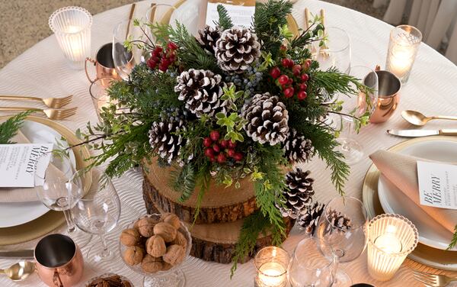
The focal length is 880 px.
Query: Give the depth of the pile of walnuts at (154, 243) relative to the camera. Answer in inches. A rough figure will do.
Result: around 55 inches
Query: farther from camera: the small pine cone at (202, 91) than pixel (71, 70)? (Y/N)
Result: N
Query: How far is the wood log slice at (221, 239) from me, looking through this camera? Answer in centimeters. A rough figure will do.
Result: around 154 centimeters
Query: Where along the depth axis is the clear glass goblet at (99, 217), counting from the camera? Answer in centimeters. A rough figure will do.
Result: around 151 centimeters
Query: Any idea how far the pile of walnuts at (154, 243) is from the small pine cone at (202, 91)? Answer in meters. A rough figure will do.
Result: around 0.26 meters
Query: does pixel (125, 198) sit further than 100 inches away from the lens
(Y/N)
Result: N
